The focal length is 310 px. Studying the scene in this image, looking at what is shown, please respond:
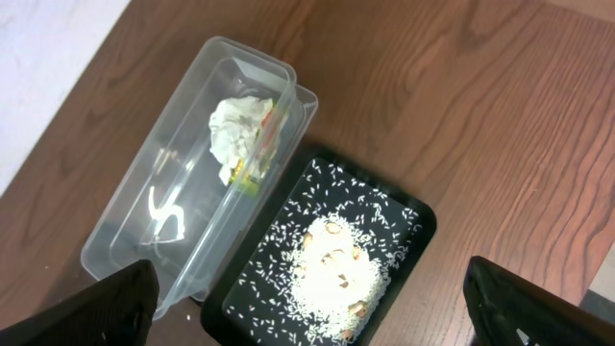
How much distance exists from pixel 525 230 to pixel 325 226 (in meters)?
0.232

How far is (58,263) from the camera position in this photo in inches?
19.48

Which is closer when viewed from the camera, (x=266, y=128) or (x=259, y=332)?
(x=266, y=128)

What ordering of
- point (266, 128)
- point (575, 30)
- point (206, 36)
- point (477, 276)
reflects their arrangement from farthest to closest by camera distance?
1. point (206, 36)
2. point (575, 30)
3. point (266, 128)
4. point (477, 276)

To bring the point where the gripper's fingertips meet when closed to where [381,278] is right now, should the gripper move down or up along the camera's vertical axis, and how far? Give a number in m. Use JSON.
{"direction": "down", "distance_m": 0.095}

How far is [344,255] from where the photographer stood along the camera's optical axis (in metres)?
0.393

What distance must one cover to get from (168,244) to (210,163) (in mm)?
131

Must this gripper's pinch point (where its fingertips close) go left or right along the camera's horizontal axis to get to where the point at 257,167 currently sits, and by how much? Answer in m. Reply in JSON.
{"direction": "left", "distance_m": 0.061}

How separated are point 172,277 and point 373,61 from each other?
1.352ft

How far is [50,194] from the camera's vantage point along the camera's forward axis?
527 mm

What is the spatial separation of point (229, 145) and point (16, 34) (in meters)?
0.369

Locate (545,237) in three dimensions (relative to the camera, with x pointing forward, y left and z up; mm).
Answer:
(349, -272, -75)

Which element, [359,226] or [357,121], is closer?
[359,226]

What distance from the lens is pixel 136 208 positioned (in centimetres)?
40.5

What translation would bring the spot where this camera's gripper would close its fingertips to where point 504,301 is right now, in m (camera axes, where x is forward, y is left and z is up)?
(-0.019, -0.049, 0.003)

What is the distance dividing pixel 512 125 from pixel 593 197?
0.115 metres

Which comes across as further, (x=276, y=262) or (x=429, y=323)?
(x=276, y=262)

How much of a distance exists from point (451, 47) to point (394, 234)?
10.31 inches

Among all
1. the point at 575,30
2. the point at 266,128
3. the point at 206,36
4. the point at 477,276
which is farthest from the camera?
the point at 206,36

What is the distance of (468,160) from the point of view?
0.384 m

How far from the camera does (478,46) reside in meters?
0.409

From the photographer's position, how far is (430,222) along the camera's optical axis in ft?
1.228

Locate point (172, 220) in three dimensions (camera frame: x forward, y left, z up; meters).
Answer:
(0.451, 0.192, -0.071)

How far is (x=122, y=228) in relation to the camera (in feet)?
1.305

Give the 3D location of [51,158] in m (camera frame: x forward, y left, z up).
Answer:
(0.542, 0.445, 0.024)

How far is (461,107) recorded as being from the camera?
0.398 meters

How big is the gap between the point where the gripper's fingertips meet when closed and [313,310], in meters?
0.325
